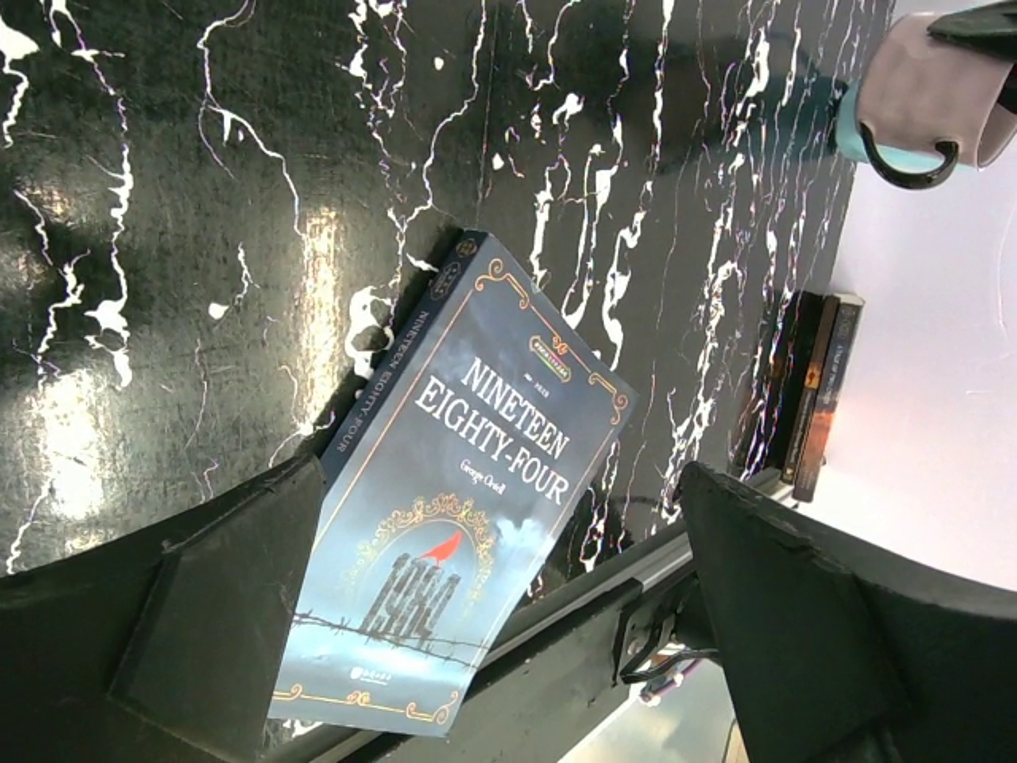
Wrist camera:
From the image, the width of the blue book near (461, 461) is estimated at 20.8cm.
